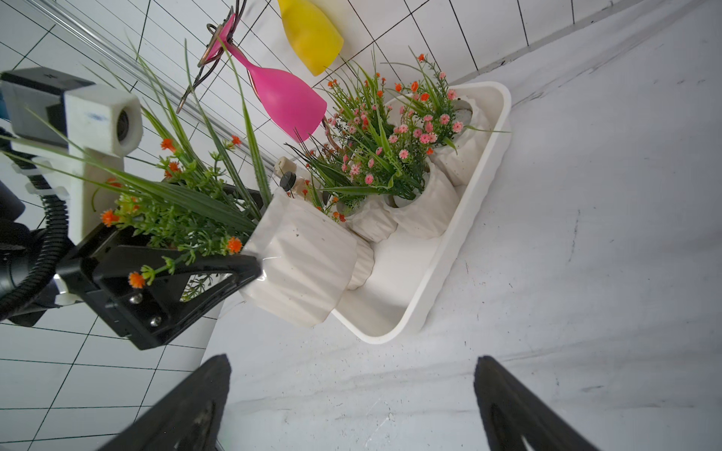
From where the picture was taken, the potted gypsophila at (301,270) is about 0.19 m away.
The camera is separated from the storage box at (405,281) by 0.38 m.
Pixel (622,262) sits 0.24 m from the camera.
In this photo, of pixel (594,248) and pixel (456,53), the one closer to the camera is pixel (594,248).
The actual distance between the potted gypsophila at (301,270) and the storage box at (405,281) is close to 0.23 m.
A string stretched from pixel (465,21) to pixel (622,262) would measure 0.39 m.
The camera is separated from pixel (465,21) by 0.41 m.
